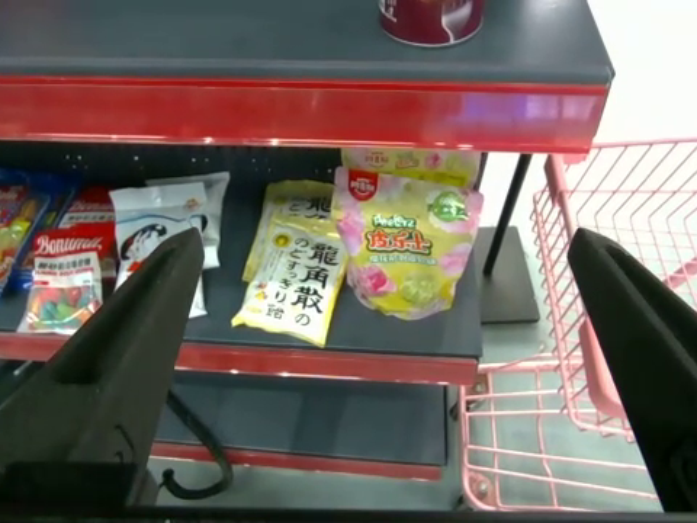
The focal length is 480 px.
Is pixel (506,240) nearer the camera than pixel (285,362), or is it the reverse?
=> Pixel (285,362)
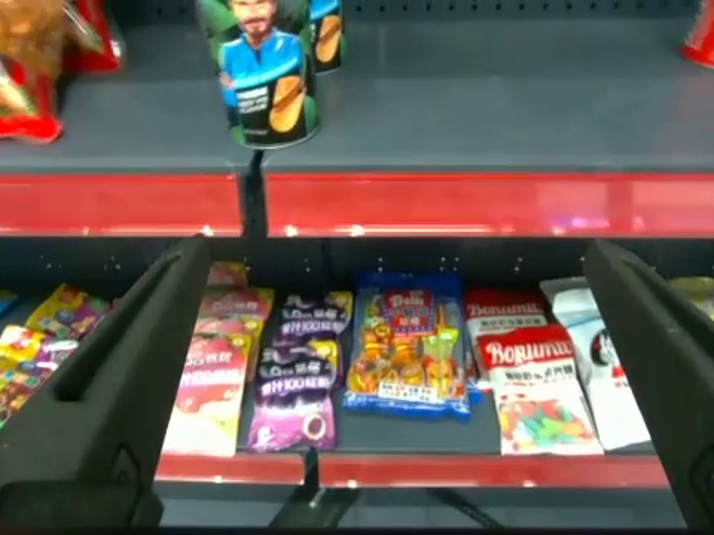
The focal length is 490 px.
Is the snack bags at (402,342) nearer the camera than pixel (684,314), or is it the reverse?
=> Pixel (684,314)
